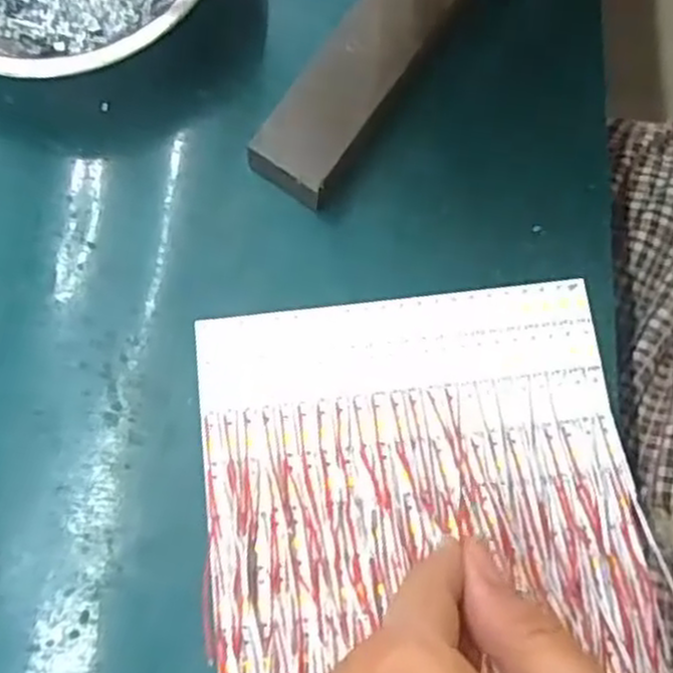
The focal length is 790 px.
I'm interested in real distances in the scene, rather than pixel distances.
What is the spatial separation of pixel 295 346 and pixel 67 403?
0.08m

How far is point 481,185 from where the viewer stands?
302mm

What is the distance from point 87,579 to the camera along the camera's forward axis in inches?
10.86

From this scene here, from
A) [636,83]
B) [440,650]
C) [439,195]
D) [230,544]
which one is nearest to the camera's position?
[440,650]

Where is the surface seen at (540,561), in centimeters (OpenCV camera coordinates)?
(6.8, 7.3, 27.0)

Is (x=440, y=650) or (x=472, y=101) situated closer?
(x=440, y=650)

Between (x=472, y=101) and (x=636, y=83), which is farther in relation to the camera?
(x=636, y=83)

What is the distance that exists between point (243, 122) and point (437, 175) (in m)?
0.08

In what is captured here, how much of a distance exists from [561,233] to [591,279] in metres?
0.02

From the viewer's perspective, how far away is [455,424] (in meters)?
0.28

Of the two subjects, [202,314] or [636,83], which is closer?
[202,314]

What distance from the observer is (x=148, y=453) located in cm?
28.3

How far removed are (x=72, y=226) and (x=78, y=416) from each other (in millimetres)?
70

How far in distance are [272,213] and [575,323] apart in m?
0.12

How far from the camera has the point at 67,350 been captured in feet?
0.94

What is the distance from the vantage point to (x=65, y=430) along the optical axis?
11.16 inches

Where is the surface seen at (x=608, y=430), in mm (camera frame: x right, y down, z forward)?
(95, 32, 280)

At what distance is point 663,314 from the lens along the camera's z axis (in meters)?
0.36

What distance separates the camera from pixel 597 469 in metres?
0.28

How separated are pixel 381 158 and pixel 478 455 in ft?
0.39

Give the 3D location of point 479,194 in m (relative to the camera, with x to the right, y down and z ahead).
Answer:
(0.056, -0.055, 0.301)

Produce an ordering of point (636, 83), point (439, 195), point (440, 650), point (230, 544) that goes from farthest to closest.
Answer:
point (636, 83) → point (439, 195) → point (230, 544) → point (440, 650)

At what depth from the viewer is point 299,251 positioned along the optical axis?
0.29 metres
